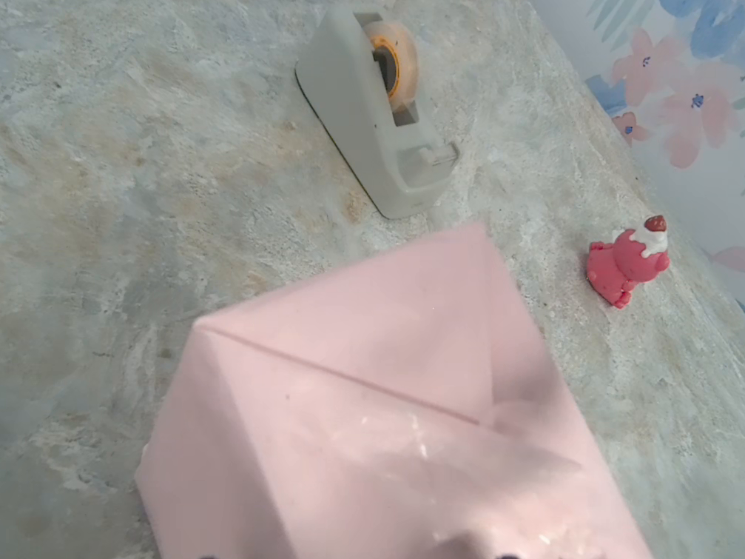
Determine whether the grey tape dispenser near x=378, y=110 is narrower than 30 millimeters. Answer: no
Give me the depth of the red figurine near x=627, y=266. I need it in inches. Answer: That's 14.2 inches.
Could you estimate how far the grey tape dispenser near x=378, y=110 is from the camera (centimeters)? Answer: Its depth is about 28.8 centimeters.
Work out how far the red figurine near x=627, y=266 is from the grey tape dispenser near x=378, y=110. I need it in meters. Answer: Somewhere around 0.212 meters.
